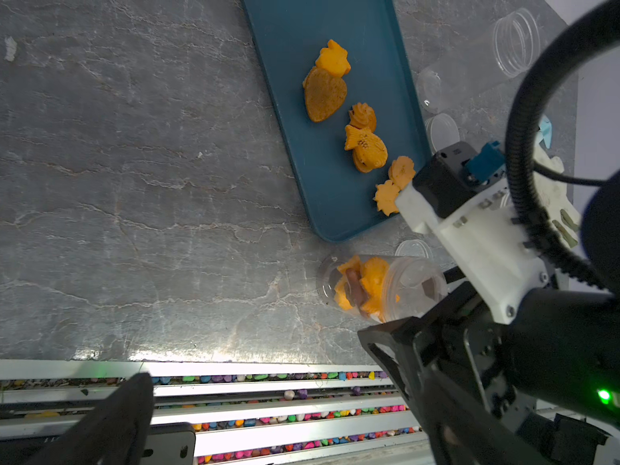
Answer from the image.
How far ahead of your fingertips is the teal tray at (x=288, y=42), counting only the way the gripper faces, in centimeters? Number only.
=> 30.5
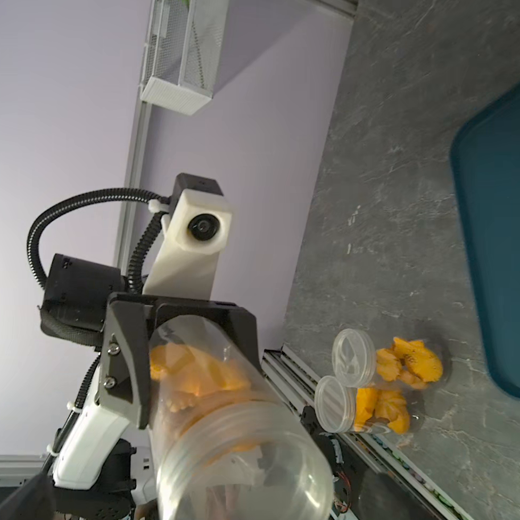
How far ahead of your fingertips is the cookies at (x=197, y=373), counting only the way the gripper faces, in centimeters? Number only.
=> 7.3
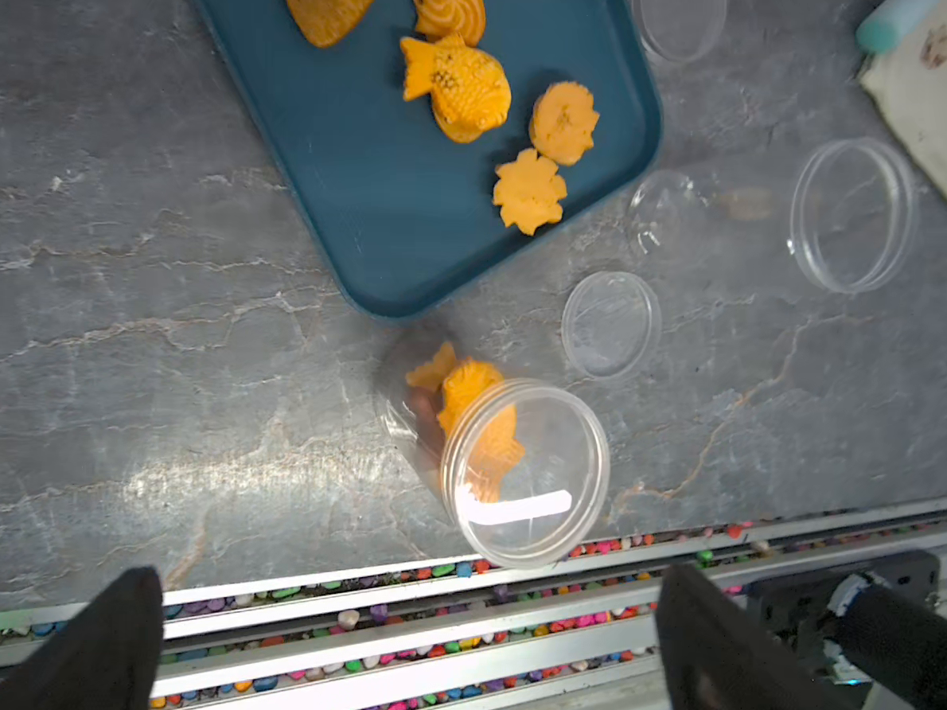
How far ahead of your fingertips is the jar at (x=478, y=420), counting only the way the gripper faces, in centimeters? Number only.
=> 8.9
